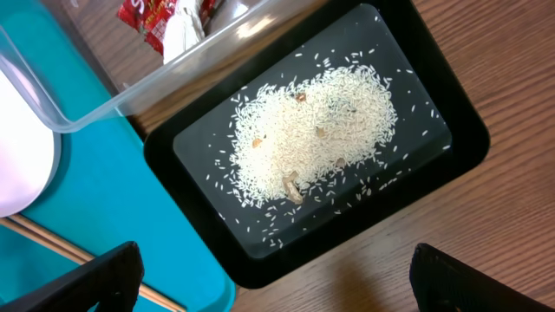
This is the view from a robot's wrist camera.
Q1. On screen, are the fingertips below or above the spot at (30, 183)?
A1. below

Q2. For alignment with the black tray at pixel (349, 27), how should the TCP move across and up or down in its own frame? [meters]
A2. right: 0.071 meters, then up: 0.071 meters

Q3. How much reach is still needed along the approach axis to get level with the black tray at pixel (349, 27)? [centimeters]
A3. 22.6 centimeters

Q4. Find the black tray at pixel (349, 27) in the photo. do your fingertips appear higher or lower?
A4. lower

